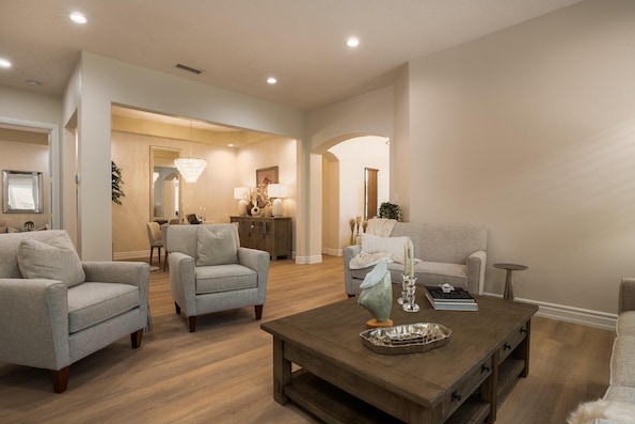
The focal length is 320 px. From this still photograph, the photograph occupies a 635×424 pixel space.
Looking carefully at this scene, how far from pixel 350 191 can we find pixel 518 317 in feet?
18.2

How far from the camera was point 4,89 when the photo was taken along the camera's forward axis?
453cm

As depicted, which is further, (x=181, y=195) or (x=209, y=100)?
(x=181, y=195)

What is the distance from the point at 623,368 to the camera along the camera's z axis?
4.28 feet

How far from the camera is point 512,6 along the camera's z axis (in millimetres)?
3026

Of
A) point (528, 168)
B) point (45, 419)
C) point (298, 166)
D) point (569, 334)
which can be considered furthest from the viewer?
point (298, 166)

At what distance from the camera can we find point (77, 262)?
241cm

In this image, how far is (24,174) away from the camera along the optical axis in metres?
6.50

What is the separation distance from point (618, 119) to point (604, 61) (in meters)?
0.54

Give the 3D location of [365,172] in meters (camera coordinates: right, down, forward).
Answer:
(1.13, -0.94, 7.64)

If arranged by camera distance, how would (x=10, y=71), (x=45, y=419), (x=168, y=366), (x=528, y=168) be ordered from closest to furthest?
(x=45, y=419), (x=168, y=366), (x=528, y=168), (x=10, y=71)

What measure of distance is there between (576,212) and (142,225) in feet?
23.5

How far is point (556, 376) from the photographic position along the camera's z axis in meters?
2.08

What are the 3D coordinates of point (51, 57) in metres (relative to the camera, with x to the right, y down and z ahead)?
(-3.20, -1.87, 3.76)

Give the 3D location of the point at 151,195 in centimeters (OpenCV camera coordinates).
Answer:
(-359, -35, 678)

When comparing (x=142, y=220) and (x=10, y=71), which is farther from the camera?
(x=142, y=220)

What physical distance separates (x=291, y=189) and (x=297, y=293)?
309 cm

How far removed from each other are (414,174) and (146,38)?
3.48m

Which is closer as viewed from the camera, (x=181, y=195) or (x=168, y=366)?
(x=168, y=366)

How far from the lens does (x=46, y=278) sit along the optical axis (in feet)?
6.87

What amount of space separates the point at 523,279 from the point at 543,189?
0.94 meters

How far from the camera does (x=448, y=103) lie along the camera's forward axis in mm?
3863

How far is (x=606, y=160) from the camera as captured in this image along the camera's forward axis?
2933 mm
